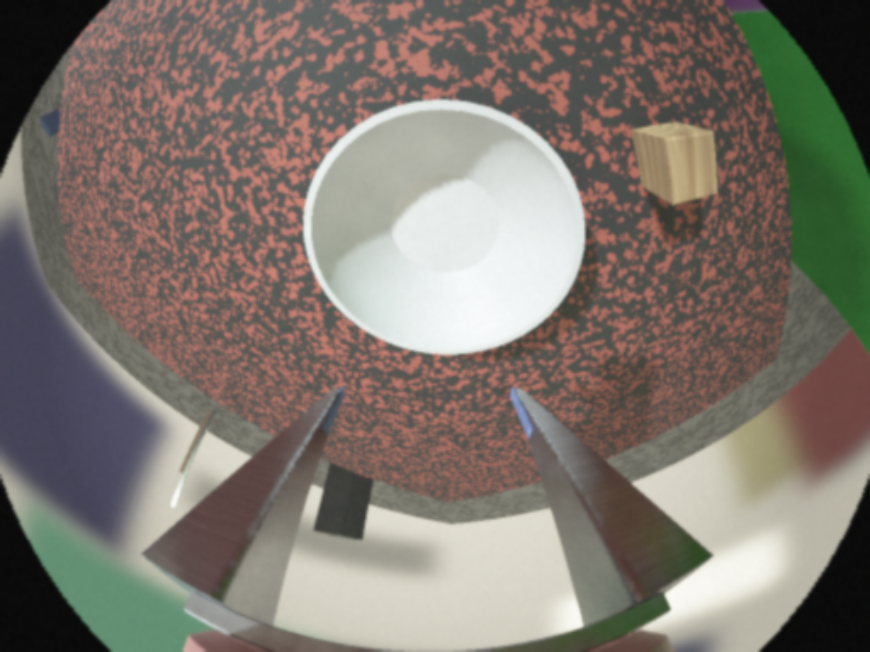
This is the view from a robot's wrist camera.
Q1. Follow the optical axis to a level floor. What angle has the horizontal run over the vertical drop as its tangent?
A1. Approx. 42 degrees

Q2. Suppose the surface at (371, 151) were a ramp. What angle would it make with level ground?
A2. Approx. 47 degrees

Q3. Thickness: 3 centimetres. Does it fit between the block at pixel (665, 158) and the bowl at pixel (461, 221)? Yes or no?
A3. Yes

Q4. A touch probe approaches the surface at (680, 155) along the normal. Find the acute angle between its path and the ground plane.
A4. Approx. 89 degrees

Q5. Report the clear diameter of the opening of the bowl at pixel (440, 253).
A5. Approx. 15 centimetres

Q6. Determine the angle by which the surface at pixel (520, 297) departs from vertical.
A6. Approx. 44 degrees

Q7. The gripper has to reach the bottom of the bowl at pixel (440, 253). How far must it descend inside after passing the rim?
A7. Approx. 4 centimetres

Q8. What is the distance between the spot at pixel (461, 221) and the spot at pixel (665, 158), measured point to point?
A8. Approx. 14 centimetres

